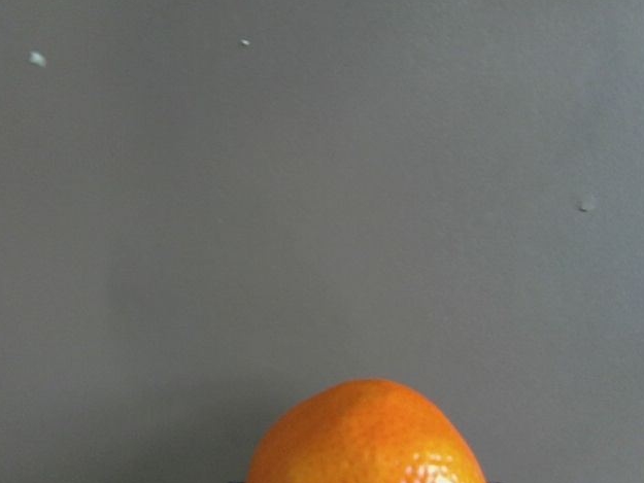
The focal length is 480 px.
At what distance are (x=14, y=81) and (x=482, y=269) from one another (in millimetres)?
195

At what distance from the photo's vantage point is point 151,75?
184 mm

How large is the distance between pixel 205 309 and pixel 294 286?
35mm

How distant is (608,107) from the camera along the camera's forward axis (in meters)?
0.177

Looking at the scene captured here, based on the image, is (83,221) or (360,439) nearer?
(360,439)

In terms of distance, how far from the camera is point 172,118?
183 millimetres

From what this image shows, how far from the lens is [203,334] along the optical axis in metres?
0.183

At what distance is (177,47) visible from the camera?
0.183 metres

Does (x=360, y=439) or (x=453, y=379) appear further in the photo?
(x=453, y=379)

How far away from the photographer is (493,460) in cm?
17.8

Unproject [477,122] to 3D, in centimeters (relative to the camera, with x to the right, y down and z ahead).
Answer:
(5.8, -4.5, 17.9)

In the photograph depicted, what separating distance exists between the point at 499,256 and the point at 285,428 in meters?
0.102

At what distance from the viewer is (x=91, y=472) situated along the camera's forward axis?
18.4 centimetres

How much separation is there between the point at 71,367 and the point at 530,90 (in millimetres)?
205

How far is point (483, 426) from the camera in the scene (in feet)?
0.584

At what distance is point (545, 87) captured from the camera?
178 mm

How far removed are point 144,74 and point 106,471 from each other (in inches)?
6.07

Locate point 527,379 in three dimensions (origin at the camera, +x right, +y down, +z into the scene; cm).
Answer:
(7.6, 5.1, 17.8)

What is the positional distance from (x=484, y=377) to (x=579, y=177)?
82 mm

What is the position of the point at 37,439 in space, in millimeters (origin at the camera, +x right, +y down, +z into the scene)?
(-111, 77, 185)

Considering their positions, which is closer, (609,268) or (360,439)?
(360,439)
